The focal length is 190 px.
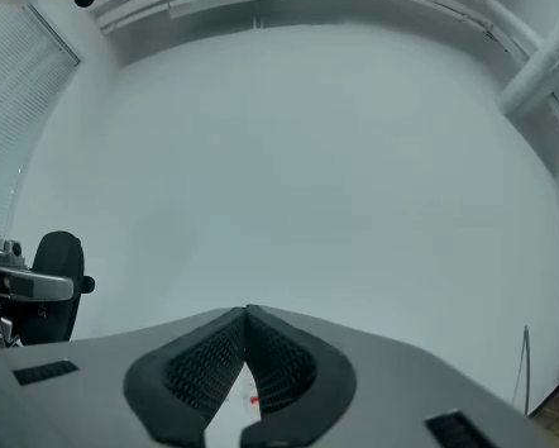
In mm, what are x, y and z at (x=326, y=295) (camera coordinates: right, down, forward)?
(153, 226, 593)

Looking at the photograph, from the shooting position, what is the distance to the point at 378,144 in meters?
0.714

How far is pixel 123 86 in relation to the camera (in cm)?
85.5

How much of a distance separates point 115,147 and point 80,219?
42.4cm

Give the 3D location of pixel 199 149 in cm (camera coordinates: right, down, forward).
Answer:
(-33.0, -31.1, 71.1)

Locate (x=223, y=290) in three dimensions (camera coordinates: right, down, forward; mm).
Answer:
(-180, 221, 592)

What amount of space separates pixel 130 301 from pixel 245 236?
52.0cm

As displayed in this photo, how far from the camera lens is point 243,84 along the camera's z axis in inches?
31.50

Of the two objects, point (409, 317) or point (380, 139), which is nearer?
point (409, 317)

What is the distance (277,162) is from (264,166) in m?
0.050

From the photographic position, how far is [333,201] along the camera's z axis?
66.0 cm

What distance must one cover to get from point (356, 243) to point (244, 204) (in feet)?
1.318

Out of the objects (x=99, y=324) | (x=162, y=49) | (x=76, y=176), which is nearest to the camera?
(x=99, y=324)

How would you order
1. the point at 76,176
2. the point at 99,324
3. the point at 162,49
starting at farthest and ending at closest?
the point at 162,49 > the point at 76,176 > the point at 99,324

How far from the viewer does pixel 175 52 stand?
36.12 inches

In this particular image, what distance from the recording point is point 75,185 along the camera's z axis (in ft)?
2.223

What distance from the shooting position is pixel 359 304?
588 millimetres

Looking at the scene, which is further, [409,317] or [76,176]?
[76,176]

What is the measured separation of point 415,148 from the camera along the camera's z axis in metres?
0.713

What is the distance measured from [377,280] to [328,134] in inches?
22.32

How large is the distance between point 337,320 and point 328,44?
140.9 cm

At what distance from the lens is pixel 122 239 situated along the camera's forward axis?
62.0 cm
